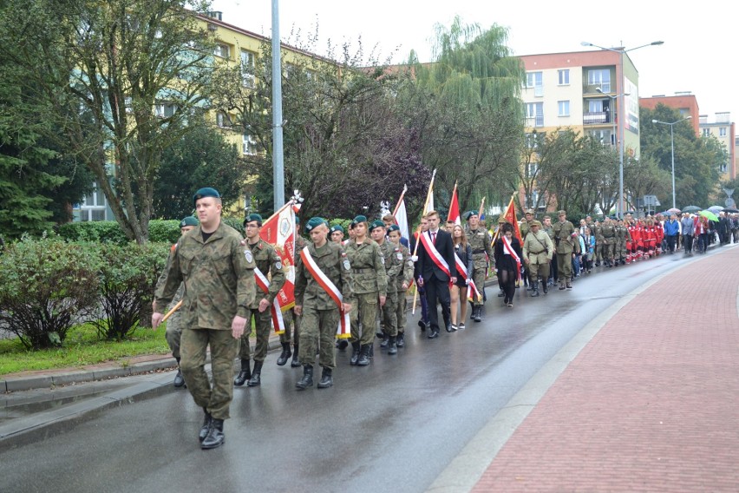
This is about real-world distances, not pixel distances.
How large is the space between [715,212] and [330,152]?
38769 mm

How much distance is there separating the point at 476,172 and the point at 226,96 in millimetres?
12653

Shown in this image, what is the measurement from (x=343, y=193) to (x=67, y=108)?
754 centimetres

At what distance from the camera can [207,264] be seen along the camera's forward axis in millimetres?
6719

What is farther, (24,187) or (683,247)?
(683,247)

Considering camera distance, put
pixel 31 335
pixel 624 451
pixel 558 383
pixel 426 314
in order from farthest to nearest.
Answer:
1. pixel 426 314
2. pixel 31 335
3. pixel 558 383
4. pixel 624 451

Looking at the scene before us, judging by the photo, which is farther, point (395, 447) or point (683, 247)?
point (683, 247)

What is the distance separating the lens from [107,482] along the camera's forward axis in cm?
576

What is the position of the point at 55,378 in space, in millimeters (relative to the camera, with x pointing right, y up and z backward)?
(-3487, -1471, -9375)

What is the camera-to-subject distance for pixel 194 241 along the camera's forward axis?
22.3 ft

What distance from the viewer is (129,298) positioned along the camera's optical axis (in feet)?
38.2

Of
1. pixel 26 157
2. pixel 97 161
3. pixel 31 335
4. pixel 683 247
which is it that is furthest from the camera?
pixel 683 247

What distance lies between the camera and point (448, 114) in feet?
89.1

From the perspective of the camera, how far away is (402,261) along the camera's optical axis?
12234mm

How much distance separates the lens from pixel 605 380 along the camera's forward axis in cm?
817

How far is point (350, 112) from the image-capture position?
19344 mm

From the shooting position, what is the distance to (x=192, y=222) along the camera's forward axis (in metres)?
9.55

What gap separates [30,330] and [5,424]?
3.40 m

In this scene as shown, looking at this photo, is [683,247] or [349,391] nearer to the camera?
[349,391]

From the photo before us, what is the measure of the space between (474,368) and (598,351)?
1.47 m

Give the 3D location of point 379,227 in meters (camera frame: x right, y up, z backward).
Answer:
(0.14, 0.25, -11.48)

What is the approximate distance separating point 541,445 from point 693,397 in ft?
6.87

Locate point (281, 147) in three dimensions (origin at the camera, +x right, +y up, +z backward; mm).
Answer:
(-1546, 1729, -14805)
